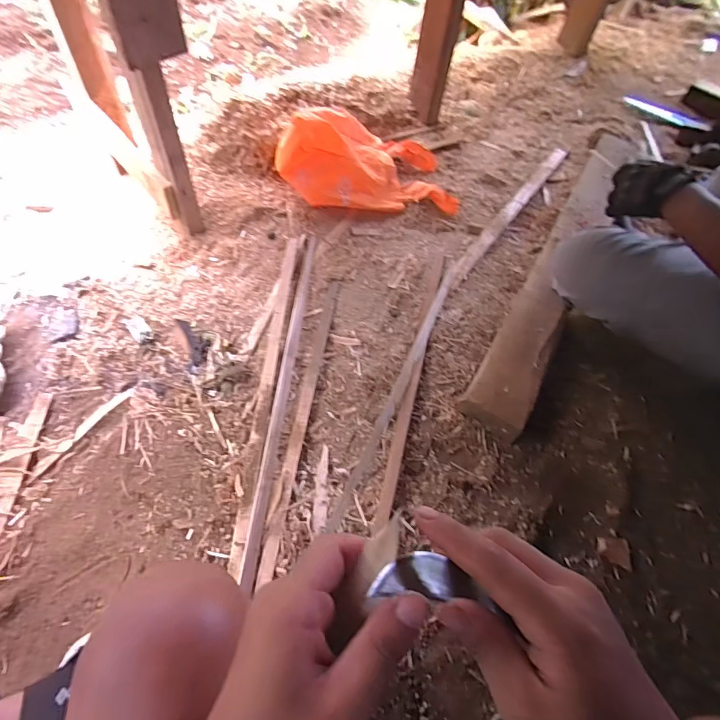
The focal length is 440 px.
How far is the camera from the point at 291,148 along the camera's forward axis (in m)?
1.100

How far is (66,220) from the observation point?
151.3 centimetres

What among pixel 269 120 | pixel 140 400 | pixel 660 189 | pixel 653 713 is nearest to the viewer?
pixel 653 713

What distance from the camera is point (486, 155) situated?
4.712 ft

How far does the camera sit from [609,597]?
0.724 metres

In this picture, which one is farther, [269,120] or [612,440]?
[269,120]

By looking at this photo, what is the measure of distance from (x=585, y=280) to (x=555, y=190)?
0.539 metres

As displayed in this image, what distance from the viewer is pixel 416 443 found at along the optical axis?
82.7cm

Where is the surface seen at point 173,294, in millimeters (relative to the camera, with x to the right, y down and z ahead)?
(-437, -154, 1033)

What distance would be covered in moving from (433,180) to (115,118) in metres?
0.962

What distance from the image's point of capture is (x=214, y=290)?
1042 mm

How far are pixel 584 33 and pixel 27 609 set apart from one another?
230.3 cm

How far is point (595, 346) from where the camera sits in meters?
0.878

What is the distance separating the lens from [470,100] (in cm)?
156.1

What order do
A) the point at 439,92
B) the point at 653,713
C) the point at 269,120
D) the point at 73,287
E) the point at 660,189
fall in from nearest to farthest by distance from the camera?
the point at 653,713 < the point at 660,189 < the point at 73,287 < the point at 269,120 < the point at 439,92

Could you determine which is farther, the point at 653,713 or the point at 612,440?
the point at 612,440

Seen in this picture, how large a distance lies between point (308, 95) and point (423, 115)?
0.383 meters

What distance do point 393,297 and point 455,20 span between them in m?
0.833

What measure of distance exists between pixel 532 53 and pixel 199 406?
72.62 inches

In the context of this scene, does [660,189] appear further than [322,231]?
No

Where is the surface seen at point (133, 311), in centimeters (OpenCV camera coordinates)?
(-51.2, -11.0, 99.8)

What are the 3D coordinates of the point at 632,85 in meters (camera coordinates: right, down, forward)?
(1.017, -1.028, 1.650)

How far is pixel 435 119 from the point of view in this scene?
1454 millimetres
